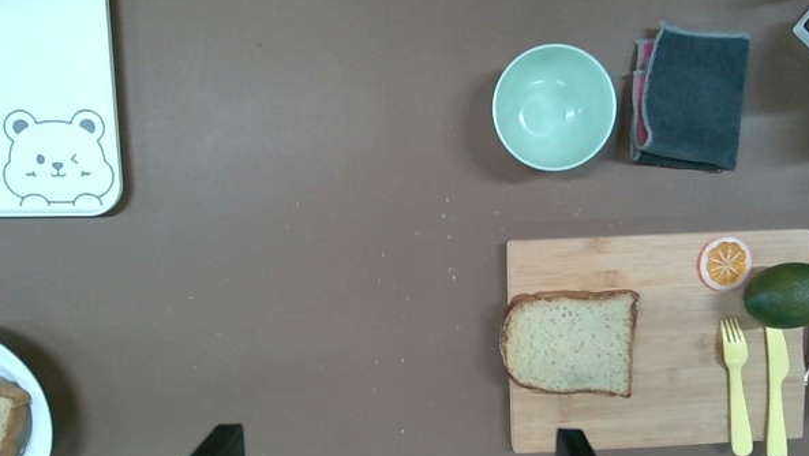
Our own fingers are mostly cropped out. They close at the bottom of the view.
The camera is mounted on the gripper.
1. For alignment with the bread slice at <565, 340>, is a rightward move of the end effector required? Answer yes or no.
yes
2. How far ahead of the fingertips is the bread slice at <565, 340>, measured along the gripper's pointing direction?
about 0.383 metres
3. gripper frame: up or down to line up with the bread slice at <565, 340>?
down
